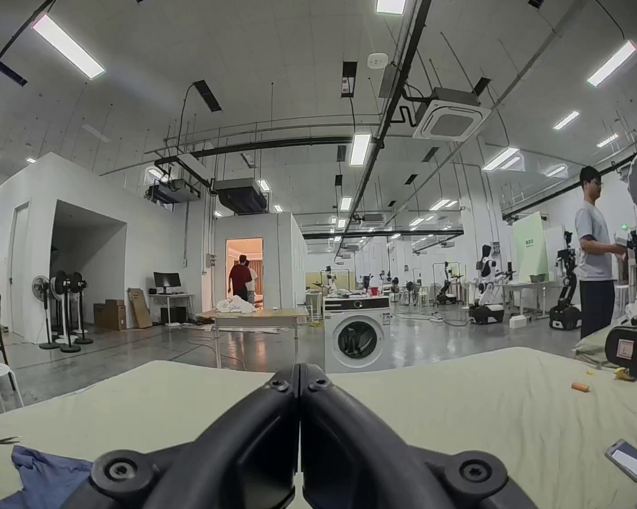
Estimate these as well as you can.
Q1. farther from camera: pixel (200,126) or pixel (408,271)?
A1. pixel (408,271)

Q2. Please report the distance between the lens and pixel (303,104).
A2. 5.67 m

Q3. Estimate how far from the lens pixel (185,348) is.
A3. 3.47 m

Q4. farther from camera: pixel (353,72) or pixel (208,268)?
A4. pixel (208,268)

